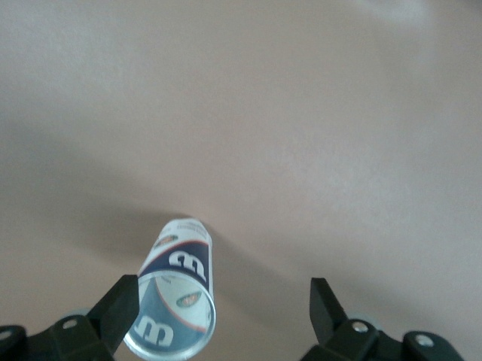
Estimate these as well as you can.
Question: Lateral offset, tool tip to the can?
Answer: Maybe 0.052 m to the left.

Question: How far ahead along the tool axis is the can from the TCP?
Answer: The can: 0.077 m.

